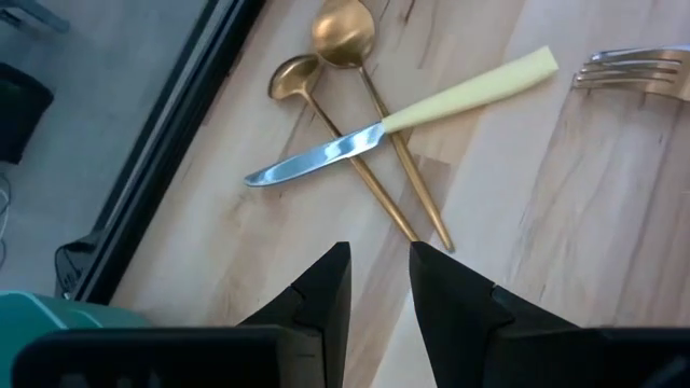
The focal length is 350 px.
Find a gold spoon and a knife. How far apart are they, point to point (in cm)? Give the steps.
Gold spoon: pixel (298, 73), depth ≈ 27.8 cm
Knife: pixel (511, 79), depth ≈ 22.1 cm
Gap across the image ≈ 14.6 cm
Depth gap = 27.8 - 22.1 = 5.7 cm
Total distance = √(gap across the image² + depth gap²) = √(14.6² + 5.7²) = 15.7 cm
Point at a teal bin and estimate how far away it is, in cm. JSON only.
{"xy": [27, 310], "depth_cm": 22.4}
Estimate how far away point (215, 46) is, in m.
0.308
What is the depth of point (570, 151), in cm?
20.1
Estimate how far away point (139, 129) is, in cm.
166.1
